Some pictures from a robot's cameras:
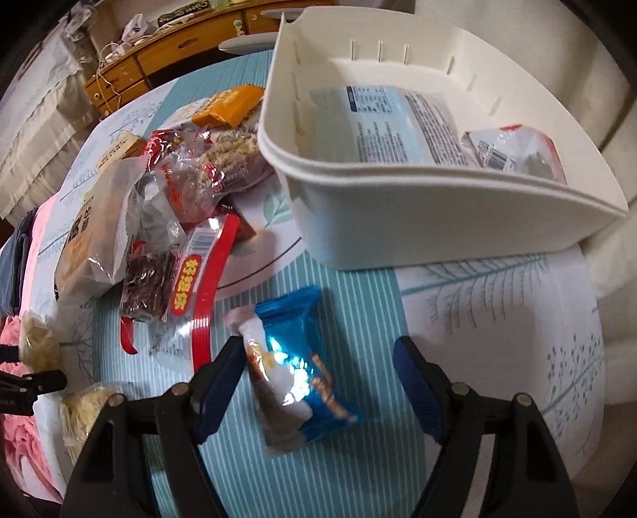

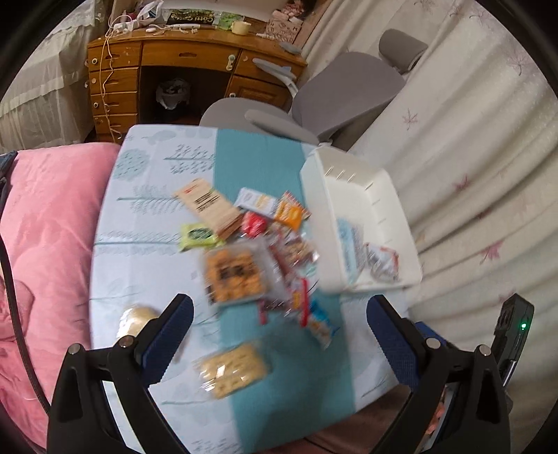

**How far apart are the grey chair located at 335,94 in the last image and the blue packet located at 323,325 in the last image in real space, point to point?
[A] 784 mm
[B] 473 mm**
A

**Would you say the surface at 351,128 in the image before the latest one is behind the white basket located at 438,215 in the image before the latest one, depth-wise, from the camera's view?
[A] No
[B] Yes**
B

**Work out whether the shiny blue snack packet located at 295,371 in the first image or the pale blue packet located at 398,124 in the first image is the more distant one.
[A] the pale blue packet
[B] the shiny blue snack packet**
A

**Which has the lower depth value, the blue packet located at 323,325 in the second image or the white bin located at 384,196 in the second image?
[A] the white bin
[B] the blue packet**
B

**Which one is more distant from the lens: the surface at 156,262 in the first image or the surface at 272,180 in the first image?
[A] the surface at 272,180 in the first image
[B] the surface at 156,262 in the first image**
A

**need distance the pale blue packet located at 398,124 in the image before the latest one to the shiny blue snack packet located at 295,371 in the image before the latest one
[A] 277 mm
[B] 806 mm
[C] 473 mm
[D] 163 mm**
D

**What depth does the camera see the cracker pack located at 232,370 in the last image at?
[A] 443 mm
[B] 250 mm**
B

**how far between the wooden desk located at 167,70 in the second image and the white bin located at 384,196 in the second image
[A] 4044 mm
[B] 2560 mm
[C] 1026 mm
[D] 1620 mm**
D

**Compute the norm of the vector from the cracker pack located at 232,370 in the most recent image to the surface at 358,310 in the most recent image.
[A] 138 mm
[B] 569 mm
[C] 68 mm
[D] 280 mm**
D

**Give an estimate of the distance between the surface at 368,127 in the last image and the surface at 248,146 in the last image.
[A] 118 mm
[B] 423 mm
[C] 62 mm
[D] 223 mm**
B

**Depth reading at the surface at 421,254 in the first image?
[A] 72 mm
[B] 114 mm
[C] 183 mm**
B

